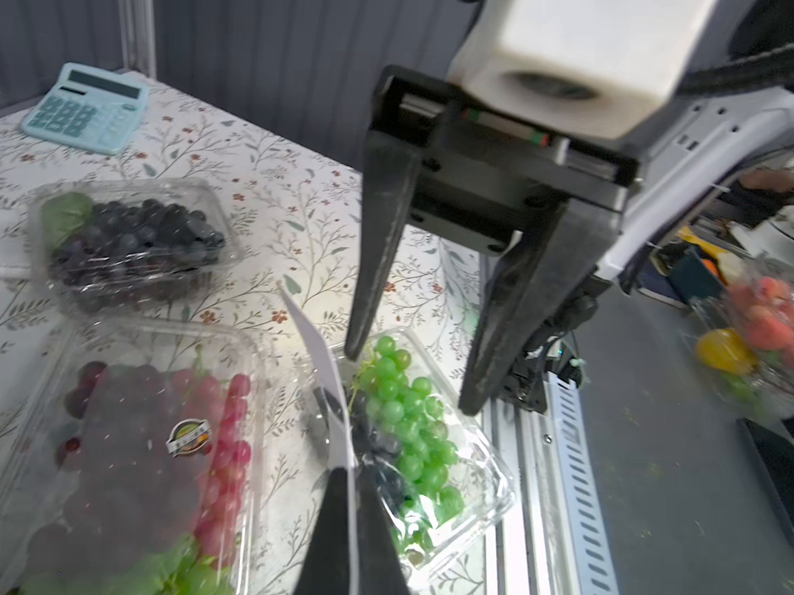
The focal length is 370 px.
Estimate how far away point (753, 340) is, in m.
0.537
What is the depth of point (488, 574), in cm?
31.2
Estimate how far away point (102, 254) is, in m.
0.331
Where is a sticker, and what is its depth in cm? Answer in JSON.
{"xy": [191, 435], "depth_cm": 22.7}
